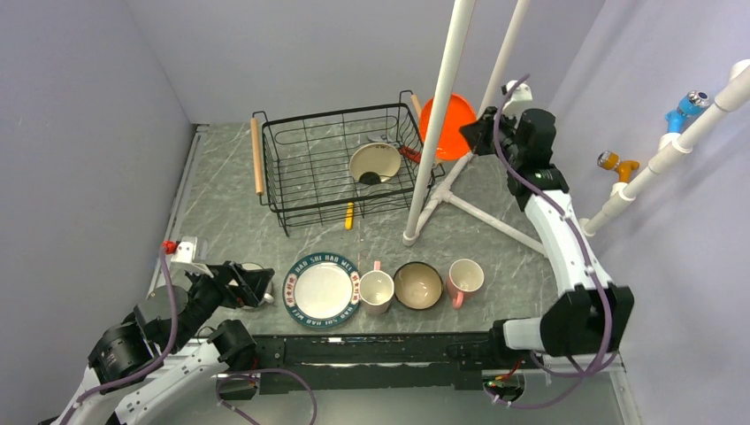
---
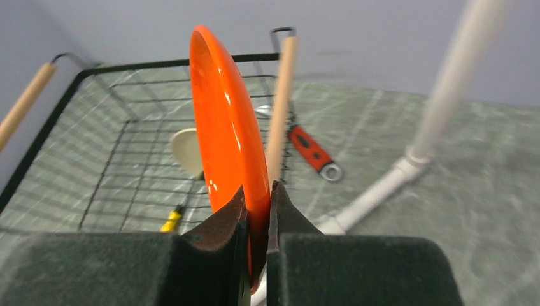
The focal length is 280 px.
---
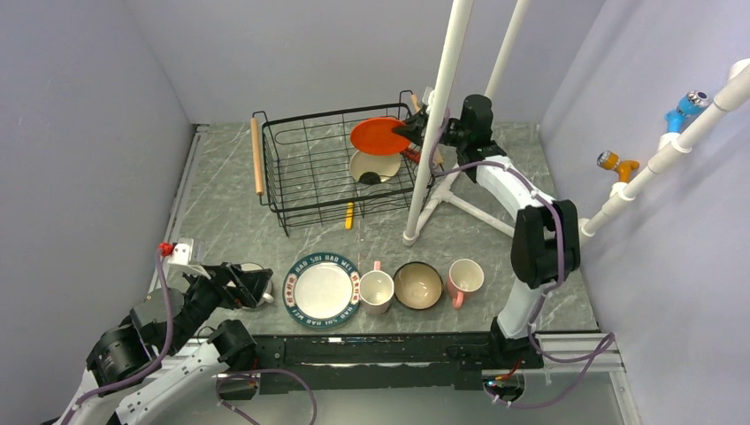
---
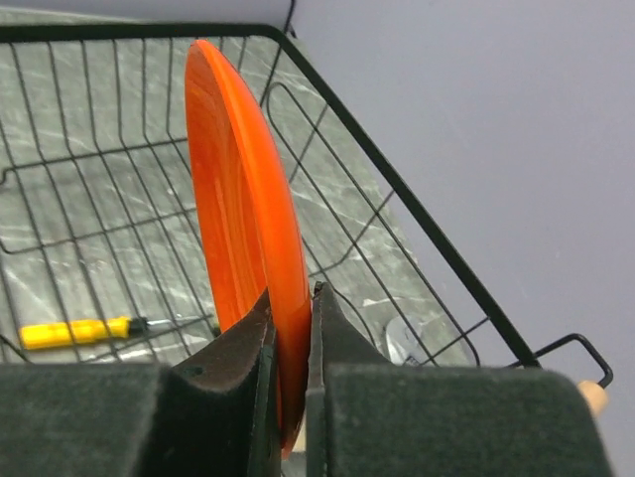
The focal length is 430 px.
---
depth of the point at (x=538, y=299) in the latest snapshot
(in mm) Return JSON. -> {"value_mm": 405}
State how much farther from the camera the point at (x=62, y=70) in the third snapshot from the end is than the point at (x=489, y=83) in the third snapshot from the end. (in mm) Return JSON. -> {"value_mm": 326}
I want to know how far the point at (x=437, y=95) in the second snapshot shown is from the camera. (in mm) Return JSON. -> {"value_mm": 287}
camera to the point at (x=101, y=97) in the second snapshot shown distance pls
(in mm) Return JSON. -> {"value_mm": 736}
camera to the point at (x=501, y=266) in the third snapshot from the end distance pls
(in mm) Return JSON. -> {"value_mm": 360}
